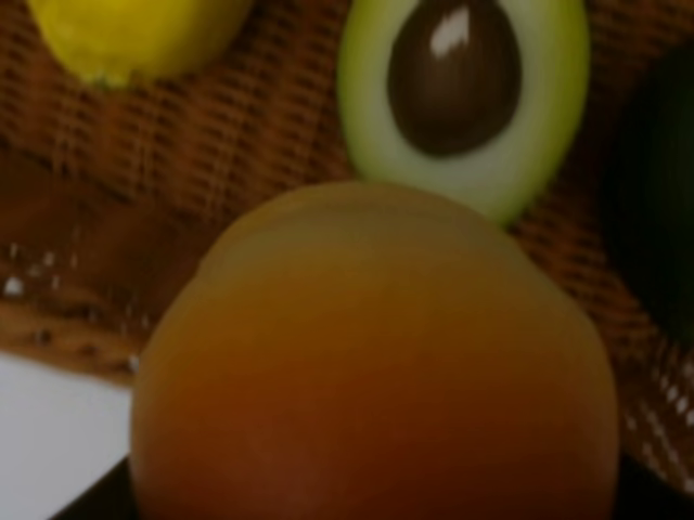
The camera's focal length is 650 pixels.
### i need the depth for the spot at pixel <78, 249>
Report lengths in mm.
That's 194mm.

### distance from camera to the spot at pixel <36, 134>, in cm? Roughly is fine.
22cm from the camera.

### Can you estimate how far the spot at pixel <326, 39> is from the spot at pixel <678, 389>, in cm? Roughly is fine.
About 17cm.

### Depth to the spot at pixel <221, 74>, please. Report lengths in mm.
Roughly 217mm from the viewpoint.

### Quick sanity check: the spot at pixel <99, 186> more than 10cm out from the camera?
yes

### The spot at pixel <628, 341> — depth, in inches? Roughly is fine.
9in.

